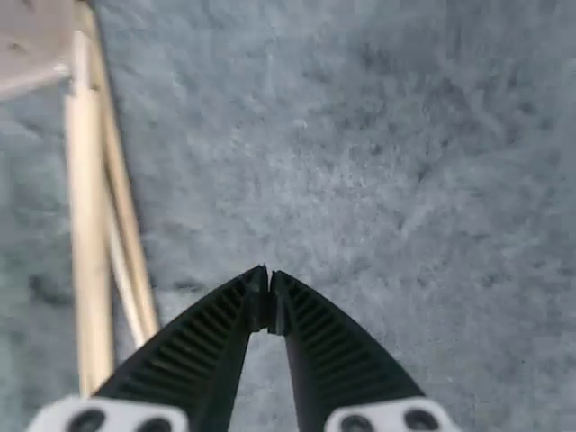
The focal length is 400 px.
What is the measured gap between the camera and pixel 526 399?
20.4 centimetres

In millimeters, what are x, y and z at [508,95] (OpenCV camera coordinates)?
(92, -53, 177)

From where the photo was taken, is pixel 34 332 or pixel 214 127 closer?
pixel 214 127

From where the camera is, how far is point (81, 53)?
0.19 m

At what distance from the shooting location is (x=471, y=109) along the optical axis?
0.18 metres

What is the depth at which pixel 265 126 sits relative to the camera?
0.19 m

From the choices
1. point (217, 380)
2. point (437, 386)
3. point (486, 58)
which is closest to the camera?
point (217, 380)

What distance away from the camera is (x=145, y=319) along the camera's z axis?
0.692 ft

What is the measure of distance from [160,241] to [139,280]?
0.073 ft

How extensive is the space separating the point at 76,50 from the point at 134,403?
0.565 feet

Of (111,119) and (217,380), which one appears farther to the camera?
(111,119)

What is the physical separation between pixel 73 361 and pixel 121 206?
0.09 meters

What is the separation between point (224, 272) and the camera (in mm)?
206

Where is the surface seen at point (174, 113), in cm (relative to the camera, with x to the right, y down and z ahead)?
(-5.8, -4.9, 19.3)

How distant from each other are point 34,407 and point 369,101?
24.8 centimetres

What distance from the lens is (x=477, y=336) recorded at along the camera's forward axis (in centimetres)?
19.9

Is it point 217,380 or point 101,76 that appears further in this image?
point 101,76

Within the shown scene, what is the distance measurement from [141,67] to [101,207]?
2.74 inches

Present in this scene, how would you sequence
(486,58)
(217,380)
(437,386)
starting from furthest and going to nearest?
(437,386)
(486,58)
(217,380)

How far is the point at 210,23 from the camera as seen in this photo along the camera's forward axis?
0.605ft

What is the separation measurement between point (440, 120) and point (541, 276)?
0.287ft

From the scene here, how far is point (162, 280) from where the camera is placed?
210 millimetres

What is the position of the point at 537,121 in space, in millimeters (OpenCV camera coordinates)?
(105, -41, 178)
